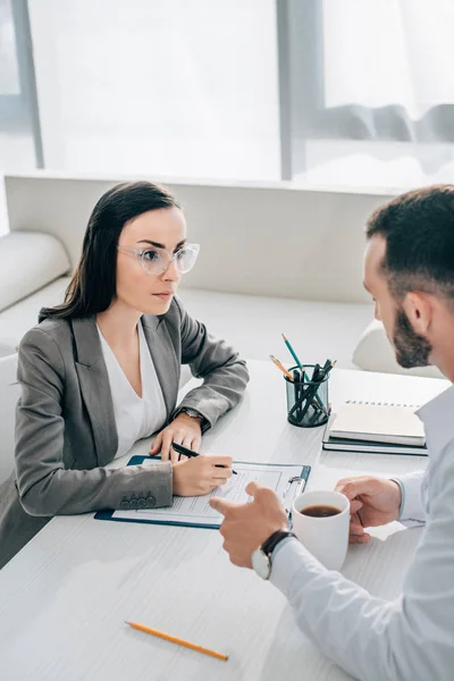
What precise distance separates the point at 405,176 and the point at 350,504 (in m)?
2.78

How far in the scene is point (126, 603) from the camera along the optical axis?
1.28 metres

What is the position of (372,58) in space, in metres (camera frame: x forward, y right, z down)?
(3.79, 0.60, -1.15)

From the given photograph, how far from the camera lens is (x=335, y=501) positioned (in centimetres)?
135

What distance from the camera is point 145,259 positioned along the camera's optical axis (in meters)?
1.80

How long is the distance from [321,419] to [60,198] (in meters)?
2.22

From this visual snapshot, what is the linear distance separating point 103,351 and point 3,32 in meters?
3.21

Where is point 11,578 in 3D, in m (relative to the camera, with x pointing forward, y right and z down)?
(1.35, -0.31, 0.35)

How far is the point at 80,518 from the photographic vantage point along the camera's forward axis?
4.98ft

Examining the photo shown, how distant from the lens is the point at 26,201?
380 centimetres

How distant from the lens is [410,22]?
3678mm

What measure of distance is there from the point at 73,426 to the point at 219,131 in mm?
2688

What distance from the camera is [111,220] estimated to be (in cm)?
181

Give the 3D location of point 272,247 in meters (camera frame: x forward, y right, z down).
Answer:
(3.43, 0.17, -0.34)

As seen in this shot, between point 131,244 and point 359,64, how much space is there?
7.75 feet

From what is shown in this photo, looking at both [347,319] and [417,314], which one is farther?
[347,319]

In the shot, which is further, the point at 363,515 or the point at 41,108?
the point at 41,108

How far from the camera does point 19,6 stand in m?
4.41

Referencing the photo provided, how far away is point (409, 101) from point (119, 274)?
2.37m

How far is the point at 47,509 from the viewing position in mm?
1549

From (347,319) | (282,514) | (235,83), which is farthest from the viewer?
(235,83)

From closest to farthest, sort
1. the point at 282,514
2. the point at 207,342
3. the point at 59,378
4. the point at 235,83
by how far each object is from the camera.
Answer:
the point at 282,514, the point at 59,378, the point at 207,342, the point at 235,83
